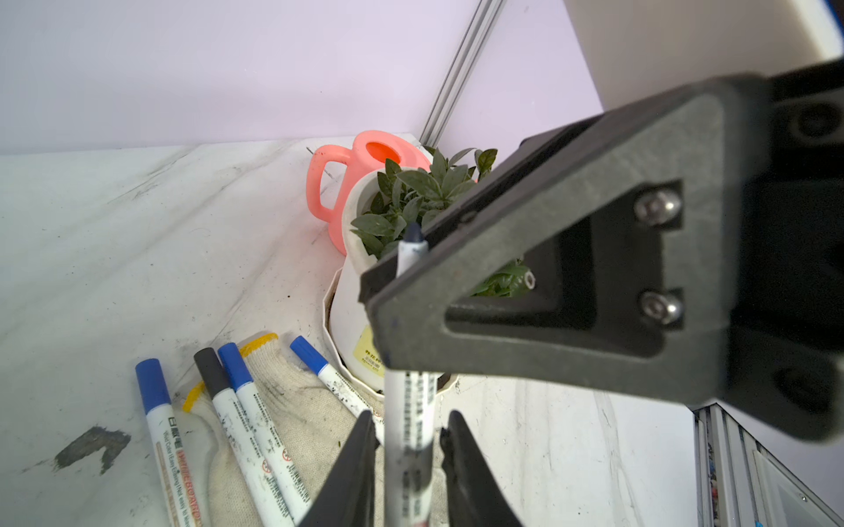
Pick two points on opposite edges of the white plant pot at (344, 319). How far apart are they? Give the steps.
Real span ≈ 15.3 cm
Edges: (348, 195), (355, 384)
Span in the image = √((355 - 348)² + (384 - 195)²) = 189 px
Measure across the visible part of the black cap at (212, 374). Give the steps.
Real span ≈ 3.3 cm
Edges: (201, 350), (221, 391)
Span in the image = √((221 - 201)² + (391 - 350)²) = 46 px
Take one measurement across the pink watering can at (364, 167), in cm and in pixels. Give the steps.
Real span ≈ 12.9 cm
Edges: (316, 217), (395, 136)
Span in the image = √((395 - 316)² + (217 - 136)²) = 113 px
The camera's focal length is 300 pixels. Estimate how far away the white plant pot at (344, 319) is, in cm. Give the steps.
Depth = focal length · real span / span in the image = 300 · 15.3 / 189 = 24.3 cm
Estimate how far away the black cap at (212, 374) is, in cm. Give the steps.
Depth = focal length · real span / span in the image = 300 · 3.3 / 46 = 21.5 cm
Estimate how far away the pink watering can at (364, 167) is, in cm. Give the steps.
Depth = focal length · real span / span in the image = 300 · 12.9 / 113 = 34.2 cm
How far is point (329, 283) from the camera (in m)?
0.331
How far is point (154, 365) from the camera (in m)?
0.213
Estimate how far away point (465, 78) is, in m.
0.606
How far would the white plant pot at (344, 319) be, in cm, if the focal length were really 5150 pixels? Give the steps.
Depth = focal length · real span / span in the image = 5150 · 15.3 / 189 = 416.9 cm
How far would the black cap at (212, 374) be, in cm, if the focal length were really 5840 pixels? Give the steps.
Depth = focal length · real span / span in the image = 5840 · 3.3 / 46 = 419.0 cm
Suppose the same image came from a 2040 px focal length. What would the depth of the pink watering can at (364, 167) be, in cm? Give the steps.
Depth = focal length · real span / span in the image = 2040 · 12.9 / 113 = 232.9 cm
